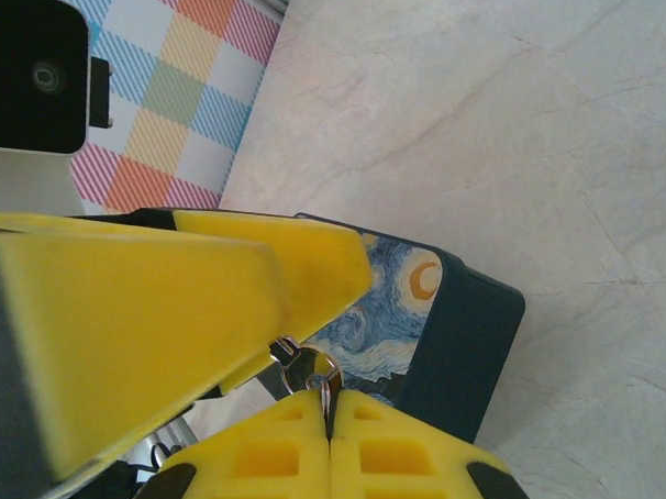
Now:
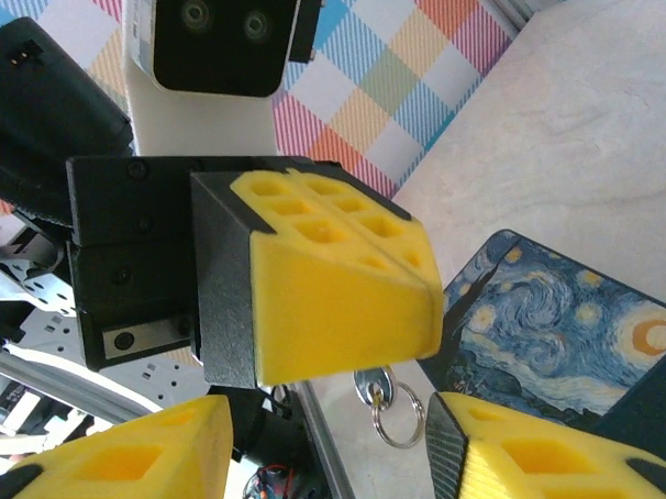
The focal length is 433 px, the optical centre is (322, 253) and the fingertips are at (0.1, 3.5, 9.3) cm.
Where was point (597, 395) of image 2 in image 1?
[397, 355]
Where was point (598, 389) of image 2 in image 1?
[397, 349]
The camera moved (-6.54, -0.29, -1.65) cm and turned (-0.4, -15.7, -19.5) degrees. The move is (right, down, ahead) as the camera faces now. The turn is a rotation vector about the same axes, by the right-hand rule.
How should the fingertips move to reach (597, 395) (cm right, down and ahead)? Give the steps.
In image 1: (397, 355)
Lens distortion: small
With the camera's turn undone = (397, 355) rotated by (0.4, 15.7, 19.5) degrees = (483, 401)
Disparity in x = 483 - 597 = -114 px
Pixels from centre = 483 - 322 = 161 px
Depth = (focal length × move right - pixels from centre × move ahead) / disparity = (433 × (-6.54) - 161 × (-1.65)) / (-114) = (-2831.82 - (-265.65)) / (-114) = -2566.17 / (-114) = 22.5 cm
Right of the camera ≈ 14.5 cm
Down from the camera ≈ 7.5 cm
Offset = (right, down, depth) - fingertips = (14.5, 7.5, 22.5) - (0.1, 3.5, 9.3) = (14.4, 4.0, 13.2) cm
Between the fingers? no
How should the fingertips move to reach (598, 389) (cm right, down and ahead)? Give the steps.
In image 1: (397, 349)
Lens distortion: small
With the camera's turn undone = (397, 349) rotated by (0.4, 15.7, 19.5) degrees = (485, 395)
Disparity in x = 485 - 598 = -113 px
Pixels from centre = 485 - 322 = 163 px
Depth = (focal length × move right - pixels from centre × move ahead) / disparity = (433 × (-6.54) - 163 × (-1.65)) / (-113) = (-2831.82 - (-268.95)) / (-113) = -2562.87 / (-113) = 22.7 cm
Right of the camera = (x - centre x) × depth / focal length = (598 - 322) × 22.7 / 433 = 14.5 cm
Down from the camera = (y - centre y) × depth / focal length = (389 - 253) × 22.7 / 433 = 7.1 cm
Offset = (right, down, depth) - fingertips = (14.5, 7.1, 22.7) - (0.1, 3.5, 9.3) = (14.4, 3.6, 13.4) cm
Between the fingers? no
